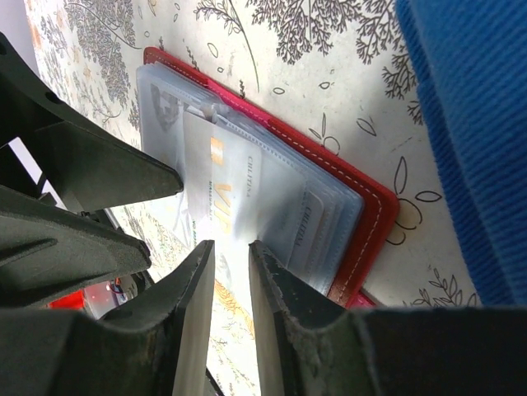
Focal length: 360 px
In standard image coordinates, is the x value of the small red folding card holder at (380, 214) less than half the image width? no
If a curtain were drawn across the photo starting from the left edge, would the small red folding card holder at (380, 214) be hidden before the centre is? no
